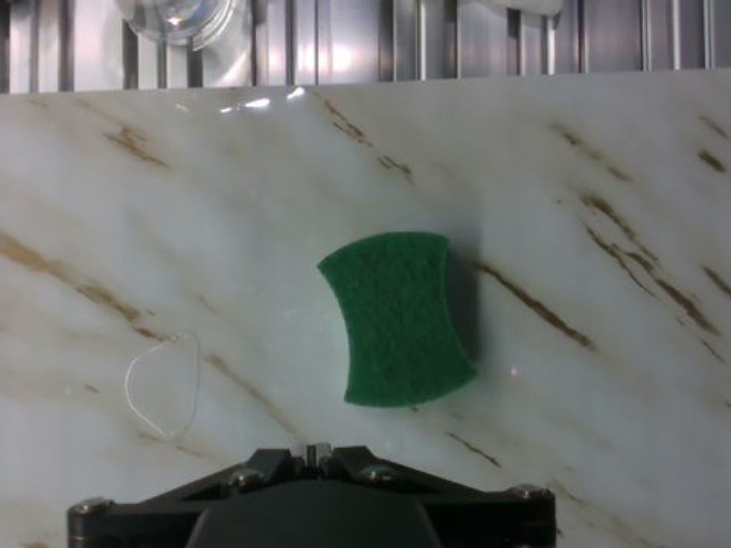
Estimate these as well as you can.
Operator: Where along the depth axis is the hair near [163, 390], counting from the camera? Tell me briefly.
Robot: Close to 417 mm.
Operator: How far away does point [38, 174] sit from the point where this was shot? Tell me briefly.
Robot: Estimated at 415 mm.
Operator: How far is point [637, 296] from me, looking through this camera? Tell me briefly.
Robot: It's 437 mm away.
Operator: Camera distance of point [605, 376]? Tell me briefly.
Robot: About 434 mm from the camera.
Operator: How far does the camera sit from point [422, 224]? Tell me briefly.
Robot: Estimated at 429 mm.
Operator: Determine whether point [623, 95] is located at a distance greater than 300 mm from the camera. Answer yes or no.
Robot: yes
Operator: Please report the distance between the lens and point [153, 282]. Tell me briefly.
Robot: Around 418 mm.
